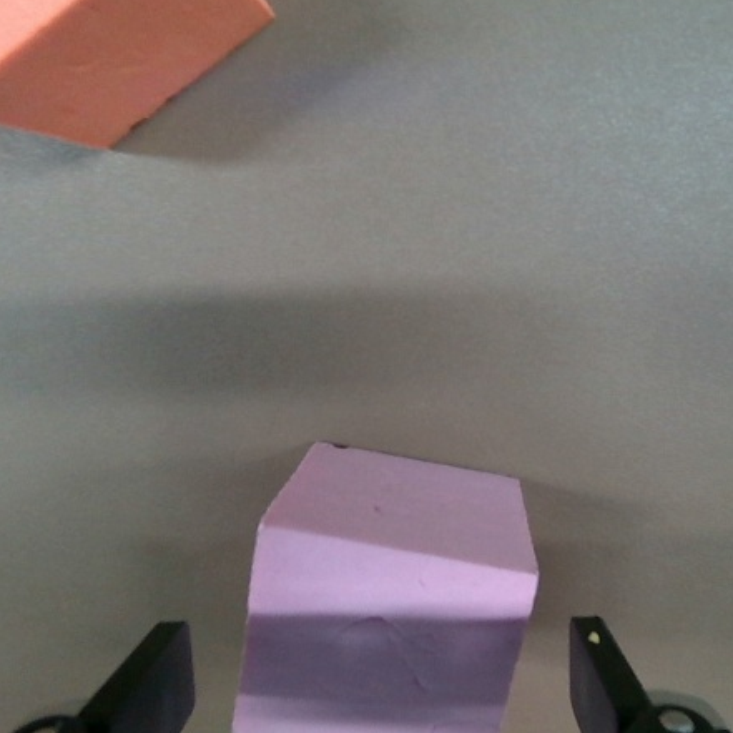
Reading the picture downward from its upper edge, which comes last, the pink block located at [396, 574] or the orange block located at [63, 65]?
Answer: The pink block.
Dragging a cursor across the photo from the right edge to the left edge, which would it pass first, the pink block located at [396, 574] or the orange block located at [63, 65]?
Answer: The pink block.
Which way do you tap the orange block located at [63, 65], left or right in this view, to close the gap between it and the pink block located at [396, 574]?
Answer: Right.
